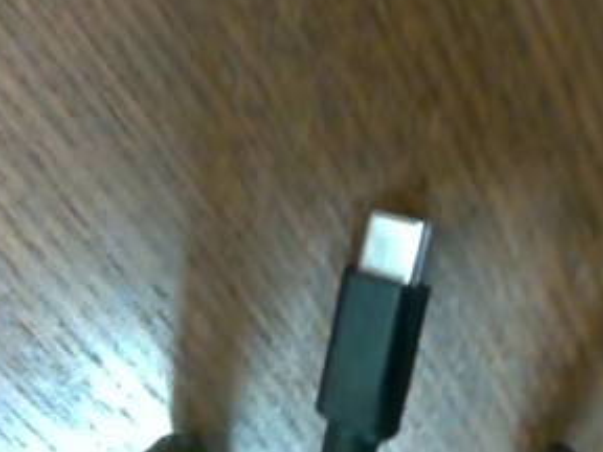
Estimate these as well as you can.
- What depth would a depth sensor at the camera report for the spot at 80,440? [cm]
- About 9.7 centimetres.
- In three-dimensional space, how far apart are the spot at 40,243 and the spot at 80,440? [cm]
- About 3.1 centimetres.
- depth from camera for the spot at 585,130
[cm]
- About 7.3 centimetres.
